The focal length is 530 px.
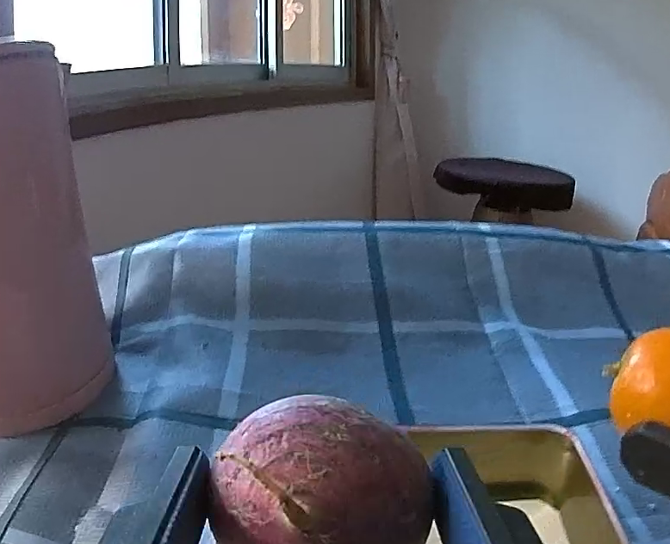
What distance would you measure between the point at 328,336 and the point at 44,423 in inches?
7.91

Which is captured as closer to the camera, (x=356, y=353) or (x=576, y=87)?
(x=356, y=353)

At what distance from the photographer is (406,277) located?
413 mm

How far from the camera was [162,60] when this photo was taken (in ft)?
4.451

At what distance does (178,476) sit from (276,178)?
1.795 metres

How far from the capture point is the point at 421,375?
34.1 cm

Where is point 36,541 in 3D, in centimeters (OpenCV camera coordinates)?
(-13.5, 11.9, 18.8)

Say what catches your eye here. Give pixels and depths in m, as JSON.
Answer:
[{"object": "purple passion fruit", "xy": [322, 499], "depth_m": 0.089}, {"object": "paper-lined tray", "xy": [557, 448], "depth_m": 0.213}]

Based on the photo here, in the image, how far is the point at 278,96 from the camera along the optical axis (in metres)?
1.761

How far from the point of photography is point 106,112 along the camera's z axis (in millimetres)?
1119

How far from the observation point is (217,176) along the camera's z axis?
154.7 cm

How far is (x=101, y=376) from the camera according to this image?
0.318 m

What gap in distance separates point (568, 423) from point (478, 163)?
7.060 feet

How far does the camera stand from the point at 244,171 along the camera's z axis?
1669 mm

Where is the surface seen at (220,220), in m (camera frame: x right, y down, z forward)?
(-0.350, -0.161, 1.605)

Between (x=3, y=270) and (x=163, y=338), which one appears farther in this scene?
(x=163, y=338)

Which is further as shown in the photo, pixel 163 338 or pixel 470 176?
pixel 470 176

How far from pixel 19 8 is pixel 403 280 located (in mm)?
1094
